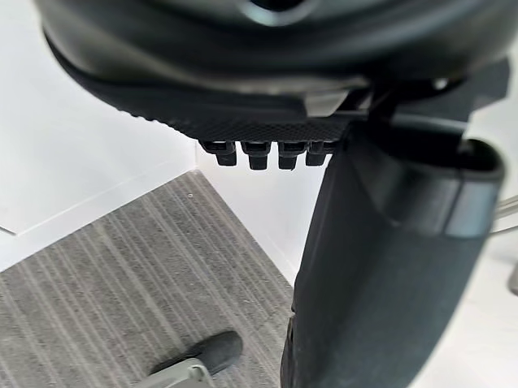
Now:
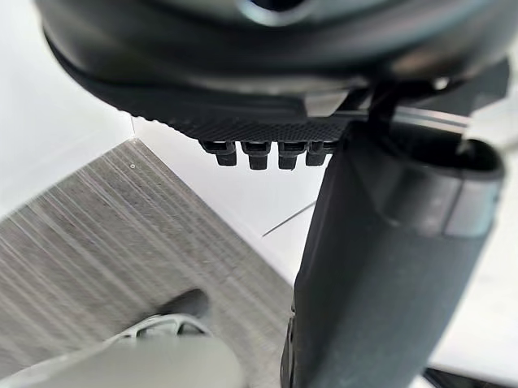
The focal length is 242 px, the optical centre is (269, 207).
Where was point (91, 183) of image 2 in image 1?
[151, 208]
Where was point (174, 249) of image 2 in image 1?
[215, 284]
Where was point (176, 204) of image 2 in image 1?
[224, 237]
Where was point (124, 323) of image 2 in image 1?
[153, 356]
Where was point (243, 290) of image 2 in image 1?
[281, 341]
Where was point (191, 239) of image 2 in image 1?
[234, 275]
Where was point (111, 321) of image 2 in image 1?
[142, 352]
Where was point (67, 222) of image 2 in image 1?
[123, 243]
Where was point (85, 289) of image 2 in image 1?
[126, 314]
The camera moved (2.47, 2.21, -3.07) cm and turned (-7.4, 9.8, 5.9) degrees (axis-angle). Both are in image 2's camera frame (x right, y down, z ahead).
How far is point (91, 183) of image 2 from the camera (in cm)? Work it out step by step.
In image 1: (151, 208)
Lens distortion: small
Corrected for the turn = (151, 208) rotated by (7.4, -9.8, -5.9) degrees = (93, 191)
Parallax in y = 191 − 183 = 8 px, too small to triangulate
Depth ≈ 58.2 cm
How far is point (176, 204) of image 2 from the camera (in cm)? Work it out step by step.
In image 1: (224, 237)
Lens distortion: small
Corrected for the turn = (224, 237) rotated by (7.4, -9.8, -5.9) degrees = (182, 213)
Parallax in y = 213 − 204 = 9 px, too small to triangulate
Depth ≈ 63.8 cm
